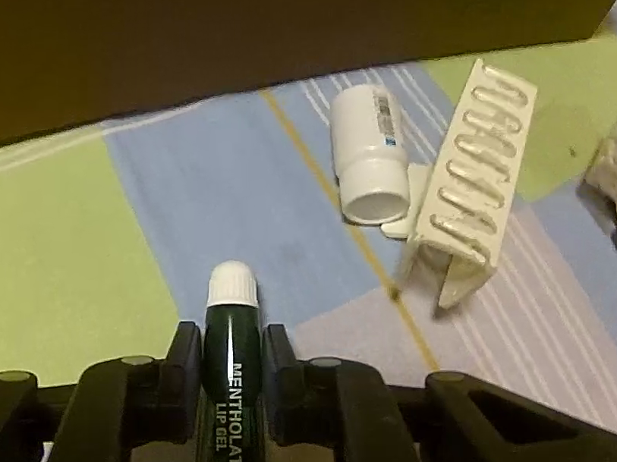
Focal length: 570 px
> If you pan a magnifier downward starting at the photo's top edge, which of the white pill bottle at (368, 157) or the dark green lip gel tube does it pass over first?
The white pill bottle
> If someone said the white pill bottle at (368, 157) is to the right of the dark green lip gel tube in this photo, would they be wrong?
No
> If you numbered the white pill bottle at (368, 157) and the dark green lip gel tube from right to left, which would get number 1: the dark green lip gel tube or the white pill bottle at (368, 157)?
The white pill bottle
